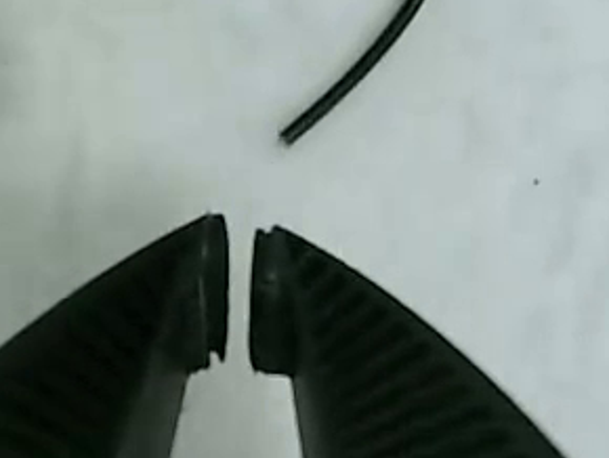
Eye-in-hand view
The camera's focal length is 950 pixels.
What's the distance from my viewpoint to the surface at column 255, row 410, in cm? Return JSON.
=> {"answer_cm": 15.8}
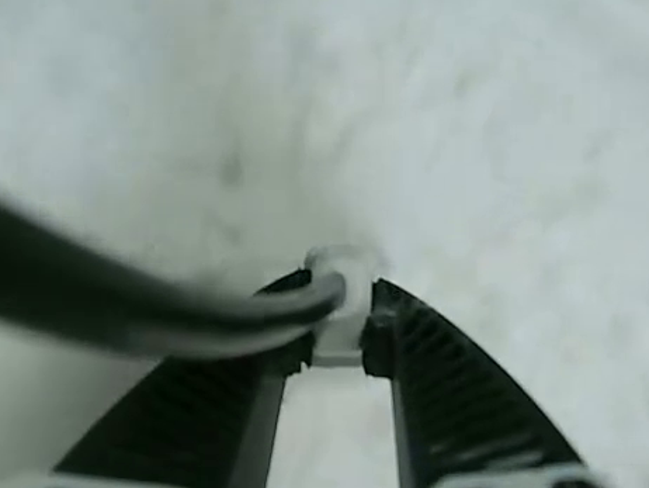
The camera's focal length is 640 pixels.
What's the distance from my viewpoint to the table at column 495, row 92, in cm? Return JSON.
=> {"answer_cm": 20.2}
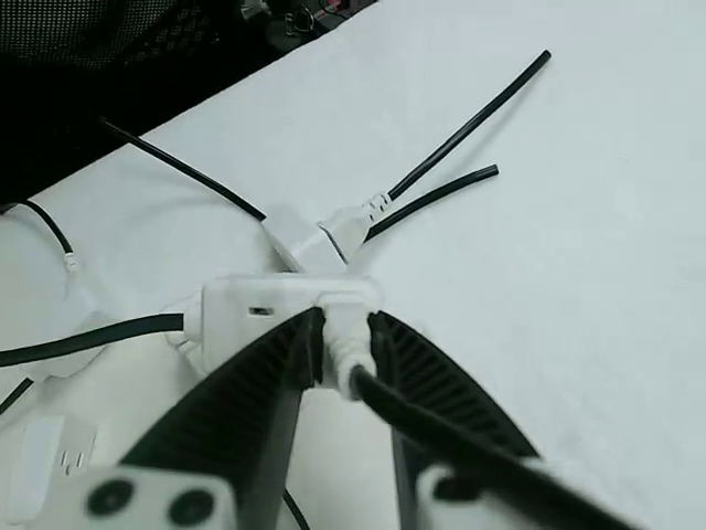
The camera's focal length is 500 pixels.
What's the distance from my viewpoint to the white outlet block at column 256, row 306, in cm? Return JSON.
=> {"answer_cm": 15.6}
